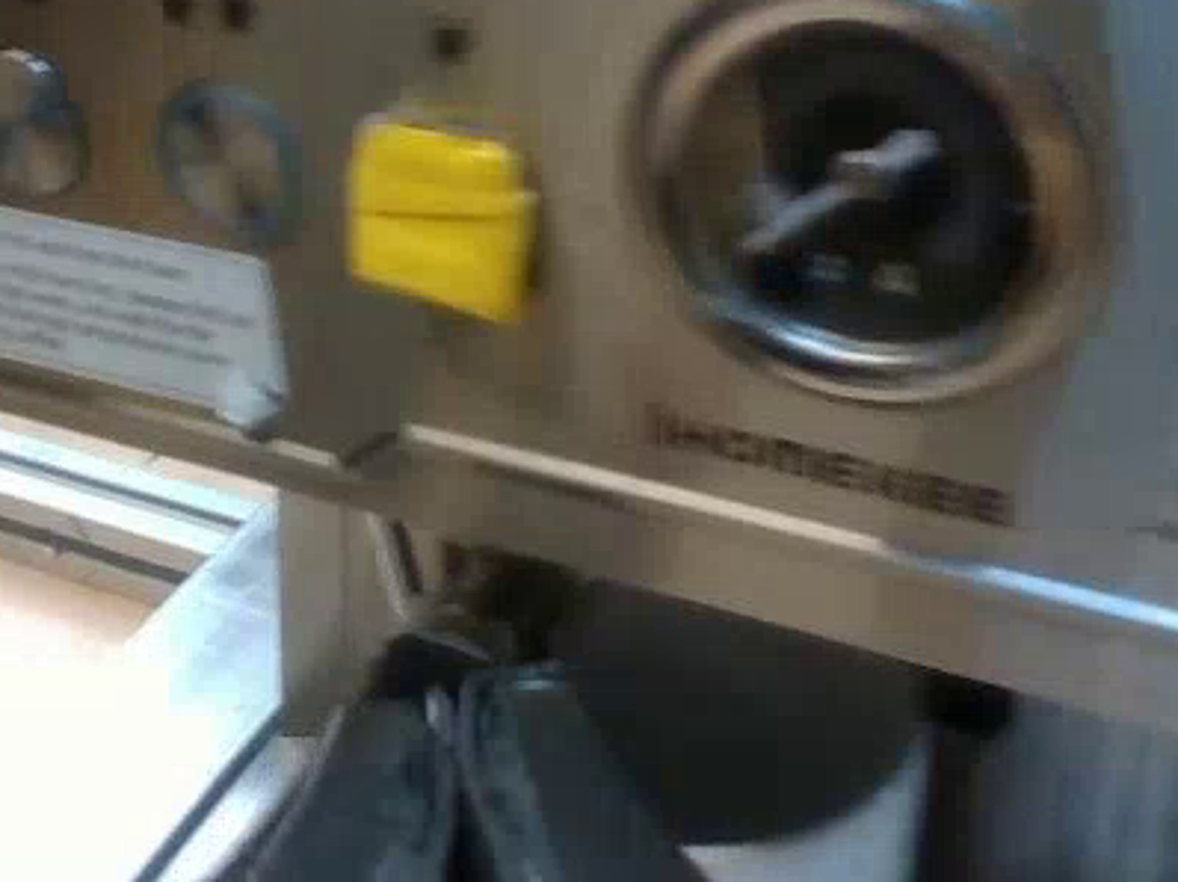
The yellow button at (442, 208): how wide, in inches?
0.9 inches.

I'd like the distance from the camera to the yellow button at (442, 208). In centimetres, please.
20.0 centimetres.

